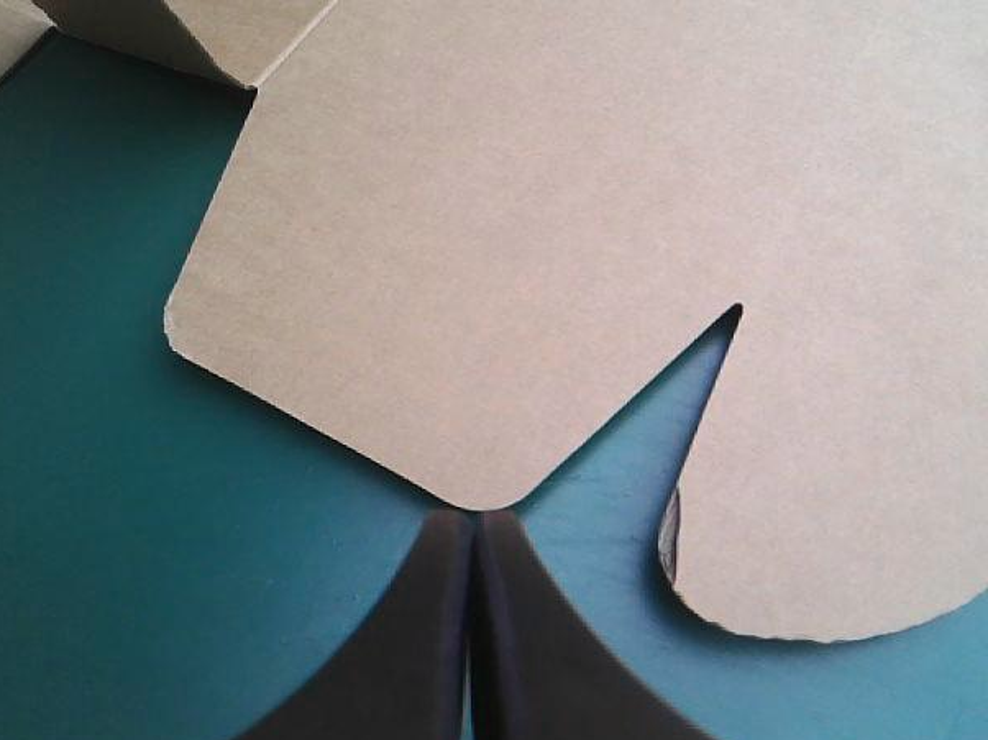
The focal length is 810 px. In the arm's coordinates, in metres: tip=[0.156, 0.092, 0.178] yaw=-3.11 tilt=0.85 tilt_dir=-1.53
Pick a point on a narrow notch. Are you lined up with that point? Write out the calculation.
Narrow notch: pixel (722, 328)
Going straight down, the gripper lands at: (463, 658)
Gap right in the image: about 0.077 m
Gap up in the image: about 0.097 m
Image right, in the arm's axes = (cos(yaw), sin(yaw)) = (cos(-3.11), sin(-3.11)) = (-1.000, -0.032)
Image up, in the arm's axes = (-sin(yaw), cos(yaw)) = (0.032, -1.000)
Move = gap right * image right + gap up * image up = 0.077 * (-1.000, -0.032) + 0.097 * (0.032, -1.000) = (-0.074, -0.099) m
New position = tip + move = (0.156, 0.092) + (-0.074, -0.099) = (0.082, -0.007) m
Distance to move = sqrt((-0.074)^2 + (-0.099)^2) = 0.124 m
Lined up (within 0.02 m)? 0.124 >= 0.02, so no
